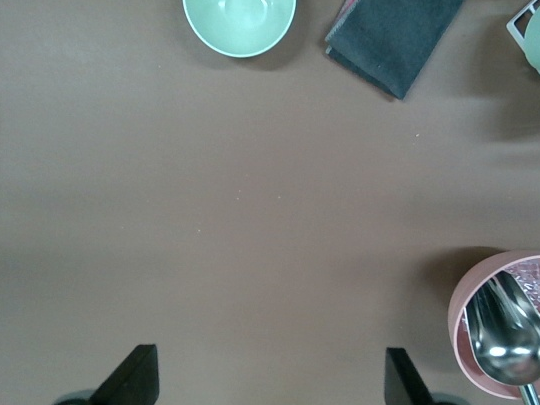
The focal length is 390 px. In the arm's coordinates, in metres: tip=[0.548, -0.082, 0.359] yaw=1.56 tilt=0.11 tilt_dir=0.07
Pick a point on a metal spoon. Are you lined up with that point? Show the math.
Metal spoon: at (509, 338)
Where the gripper would land: (287, 199)
Offset right in the picture ≈ 0.283 m
Offset up in the picture ≈ -0.172 m
Picture right, in the arm's axes = (cos(yaw), sin(yaw)) = (cos(1.56), sin(1.56)) = (0.011, 1.000)
Picture up, in the arm's axes = (-sin(yaw), cos(yaw)) = (-1.000, 0.011)
Move = offset right × picture right + offset up × picture up = 0.283 × (0.011, 1.000) + (-0.172) × (-1.000, 0.011) = (0.175, 0.281) m
Target = tip + move = (0.548, -0.082) + (0.175, 0.281) = (0.723, 0.199) m
Length of the move = √(0.175² + 0.281²) = 0.331 m
Lined up (within 0.02 m)? 0.331 ≥ 0.02, so no
